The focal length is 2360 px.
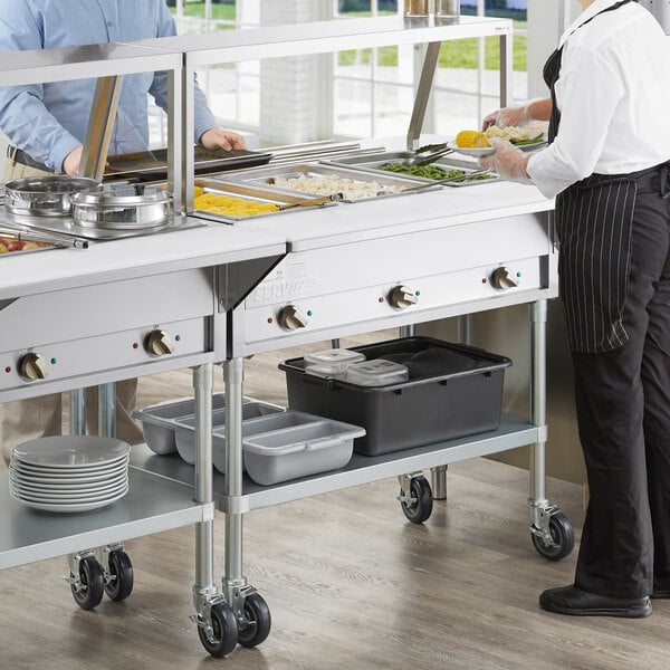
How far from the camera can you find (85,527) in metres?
5.00

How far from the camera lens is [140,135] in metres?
7.00

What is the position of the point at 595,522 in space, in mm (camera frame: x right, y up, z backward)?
(631, -452, -5719)

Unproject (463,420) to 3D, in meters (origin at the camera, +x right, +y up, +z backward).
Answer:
(0.33, -0.22, -6.04)

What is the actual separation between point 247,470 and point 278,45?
39.1 inches

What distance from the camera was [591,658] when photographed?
17.5 feet

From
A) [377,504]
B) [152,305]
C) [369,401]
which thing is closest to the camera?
[152,305]

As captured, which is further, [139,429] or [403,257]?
[139,429]

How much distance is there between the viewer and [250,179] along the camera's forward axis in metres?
6.15

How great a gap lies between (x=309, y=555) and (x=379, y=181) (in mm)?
1025

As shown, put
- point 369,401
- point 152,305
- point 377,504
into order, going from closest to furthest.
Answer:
point 152,305, point 369,401, point 377,504

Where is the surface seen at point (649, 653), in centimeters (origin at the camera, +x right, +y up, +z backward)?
(71, -72, -536)

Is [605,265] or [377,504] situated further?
[377,504]

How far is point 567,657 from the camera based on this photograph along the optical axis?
5.34m

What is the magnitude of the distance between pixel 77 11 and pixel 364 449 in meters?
1.67

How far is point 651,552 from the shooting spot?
5.68m

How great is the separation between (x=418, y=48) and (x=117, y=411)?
6.45 meters

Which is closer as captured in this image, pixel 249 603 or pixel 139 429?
pixel 249 603

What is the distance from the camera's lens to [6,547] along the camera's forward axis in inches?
190

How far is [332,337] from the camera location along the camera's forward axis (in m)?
5.36

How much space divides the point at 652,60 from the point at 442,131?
753 cm

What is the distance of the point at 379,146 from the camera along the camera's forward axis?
6.82 metres

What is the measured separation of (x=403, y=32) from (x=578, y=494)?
1766mm
